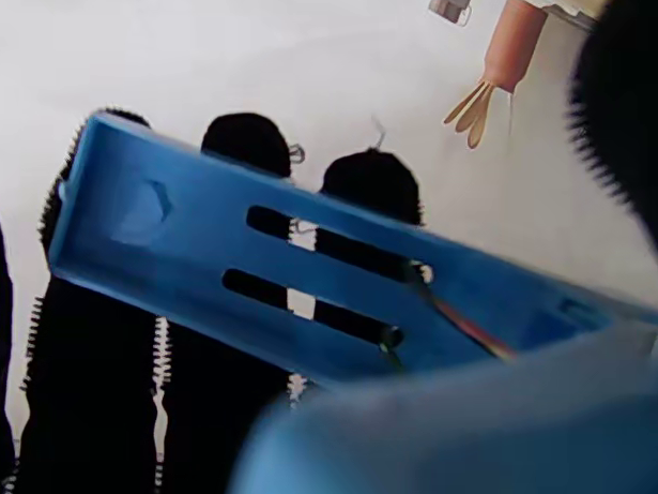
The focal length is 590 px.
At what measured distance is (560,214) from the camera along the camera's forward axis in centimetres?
87.1

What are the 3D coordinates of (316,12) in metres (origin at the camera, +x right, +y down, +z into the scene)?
(-0.016, -0.241, 0.619)

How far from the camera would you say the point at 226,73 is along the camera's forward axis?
0.585 m

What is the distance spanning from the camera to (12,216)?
1.672 ft

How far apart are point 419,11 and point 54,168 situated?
16.99 inches

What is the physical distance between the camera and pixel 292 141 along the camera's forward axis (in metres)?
0.641

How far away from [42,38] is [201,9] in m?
0.154

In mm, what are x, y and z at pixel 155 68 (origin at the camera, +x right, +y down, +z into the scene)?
(-167, -173, 546)

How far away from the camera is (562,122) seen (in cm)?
83.6

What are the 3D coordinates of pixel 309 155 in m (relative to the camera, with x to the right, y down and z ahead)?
(-0.024, -0.100, 0.656)

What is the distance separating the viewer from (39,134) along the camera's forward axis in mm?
505

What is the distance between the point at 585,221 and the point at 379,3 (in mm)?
446

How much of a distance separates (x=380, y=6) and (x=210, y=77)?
0.207 metres

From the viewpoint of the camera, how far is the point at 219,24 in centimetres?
56.9

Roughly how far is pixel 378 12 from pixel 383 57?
0.047 m

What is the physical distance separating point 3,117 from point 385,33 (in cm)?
41.0

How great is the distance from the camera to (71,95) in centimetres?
51.2

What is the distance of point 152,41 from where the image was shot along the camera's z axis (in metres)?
0.539
